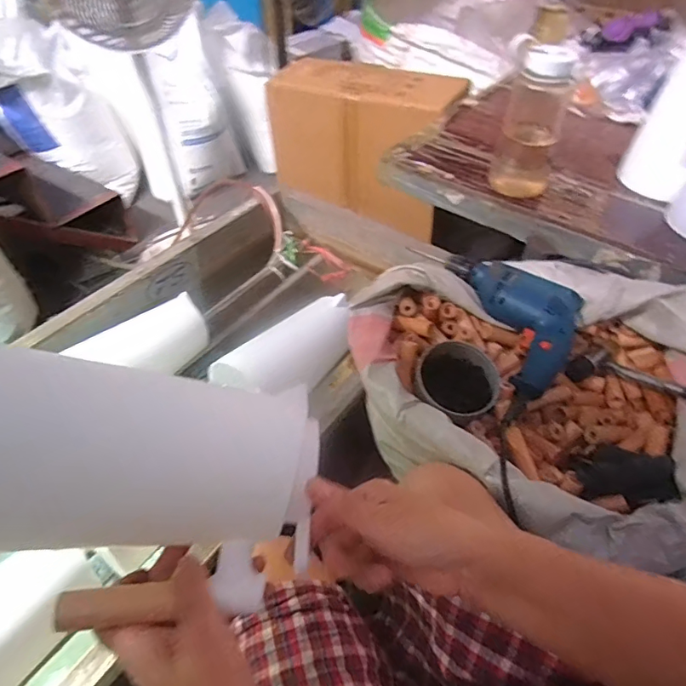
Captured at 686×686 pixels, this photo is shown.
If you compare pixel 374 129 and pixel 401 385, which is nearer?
pixel 401 385

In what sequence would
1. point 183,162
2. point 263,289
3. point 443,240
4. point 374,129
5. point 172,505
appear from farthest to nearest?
point 183,162 → point 443,240 → point 374,129 → point 263,289 → point 172,505

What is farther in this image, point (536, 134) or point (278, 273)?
point (278, 273)

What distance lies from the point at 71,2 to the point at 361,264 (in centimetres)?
86.4

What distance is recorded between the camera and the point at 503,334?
0.706 m

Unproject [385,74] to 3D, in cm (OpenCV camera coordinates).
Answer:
(9.9, -63.4, 116.6)

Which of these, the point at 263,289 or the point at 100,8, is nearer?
the point at 263,289

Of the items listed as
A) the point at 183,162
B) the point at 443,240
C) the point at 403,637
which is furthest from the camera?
the point at 183,162

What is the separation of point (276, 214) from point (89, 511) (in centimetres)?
78.2

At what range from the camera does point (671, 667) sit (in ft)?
0.938

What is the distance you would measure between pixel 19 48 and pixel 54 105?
6.70 inches

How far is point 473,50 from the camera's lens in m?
1.170

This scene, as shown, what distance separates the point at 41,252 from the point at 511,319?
1324 millimetres

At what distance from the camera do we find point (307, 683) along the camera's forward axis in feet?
1.308

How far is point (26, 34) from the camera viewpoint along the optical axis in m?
1.470

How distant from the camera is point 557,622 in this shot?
0.305m

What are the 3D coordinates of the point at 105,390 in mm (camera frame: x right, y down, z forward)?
(-162, 32, 337)

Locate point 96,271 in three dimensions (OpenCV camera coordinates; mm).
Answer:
(-764, -223, 1531)

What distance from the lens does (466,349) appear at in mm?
651

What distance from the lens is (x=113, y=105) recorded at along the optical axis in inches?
69.34

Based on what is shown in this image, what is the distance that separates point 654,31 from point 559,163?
0.671 metres

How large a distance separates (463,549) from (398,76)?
3.732 feet

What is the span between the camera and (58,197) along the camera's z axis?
1397 mm
